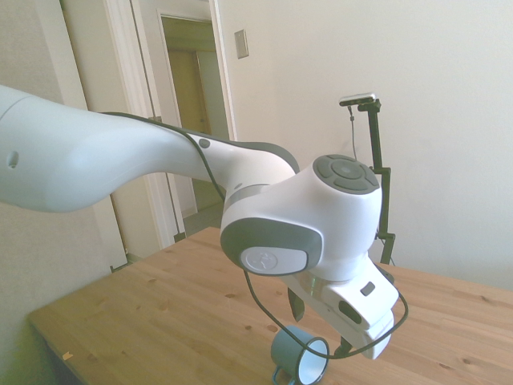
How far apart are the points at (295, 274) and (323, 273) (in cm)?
11.0
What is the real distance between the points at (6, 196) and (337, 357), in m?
0.479
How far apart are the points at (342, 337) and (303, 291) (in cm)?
8.3
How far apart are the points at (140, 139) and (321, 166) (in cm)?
19.8
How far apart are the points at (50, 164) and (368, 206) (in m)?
0.291
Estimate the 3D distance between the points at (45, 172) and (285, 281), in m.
0.359
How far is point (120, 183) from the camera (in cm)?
35.0
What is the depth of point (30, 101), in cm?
28.3
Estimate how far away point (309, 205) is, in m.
0.311
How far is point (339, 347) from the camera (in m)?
0.473
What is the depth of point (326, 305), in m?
0.435
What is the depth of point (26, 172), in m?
0.267
